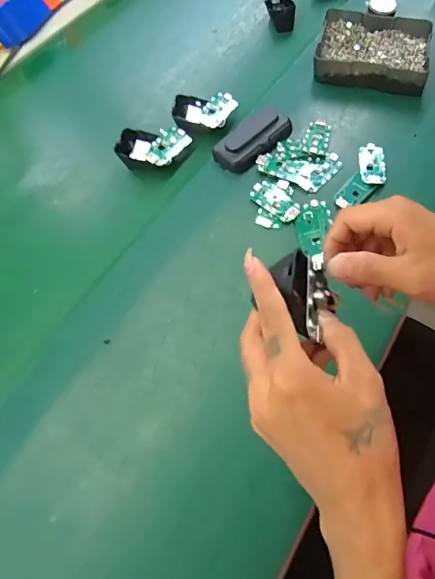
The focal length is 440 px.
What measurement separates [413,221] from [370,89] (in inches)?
14.10

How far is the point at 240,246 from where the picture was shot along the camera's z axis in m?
0.504

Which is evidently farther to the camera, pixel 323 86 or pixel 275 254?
pixel 323 86

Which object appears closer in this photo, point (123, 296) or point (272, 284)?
point (272, 284)

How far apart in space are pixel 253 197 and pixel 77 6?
578 millimetres

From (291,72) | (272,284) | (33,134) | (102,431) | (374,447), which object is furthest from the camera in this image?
(33,134)

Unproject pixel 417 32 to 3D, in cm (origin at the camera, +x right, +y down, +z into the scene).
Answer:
(29.3, -37.7, 54.5)

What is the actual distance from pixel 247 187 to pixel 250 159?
0.127 ft

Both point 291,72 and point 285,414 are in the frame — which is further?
point 291,72

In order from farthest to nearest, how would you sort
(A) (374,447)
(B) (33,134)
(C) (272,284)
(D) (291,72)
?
(B) (33,134) → (D) (291,72) → (C) (272,284) → (A) (374,447)

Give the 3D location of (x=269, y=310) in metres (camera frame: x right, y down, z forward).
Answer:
(0.034, 0.011, 0.279)

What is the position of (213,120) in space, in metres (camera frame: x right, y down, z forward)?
(-0.005, -0.227, 0.564)

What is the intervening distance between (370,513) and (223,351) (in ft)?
0.789

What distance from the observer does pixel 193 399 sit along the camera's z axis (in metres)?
0.461

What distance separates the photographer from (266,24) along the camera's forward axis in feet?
2.117

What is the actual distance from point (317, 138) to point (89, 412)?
38.6cm

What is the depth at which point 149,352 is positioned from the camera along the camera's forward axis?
0.478 m

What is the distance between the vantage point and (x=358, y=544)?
0.859 ft

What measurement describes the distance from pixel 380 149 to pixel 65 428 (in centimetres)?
44.7

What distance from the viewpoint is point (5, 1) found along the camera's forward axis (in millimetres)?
698

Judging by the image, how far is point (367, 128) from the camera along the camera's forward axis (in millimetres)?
530

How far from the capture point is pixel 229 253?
50.7 cm

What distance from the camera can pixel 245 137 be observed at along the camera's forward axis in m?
0.532
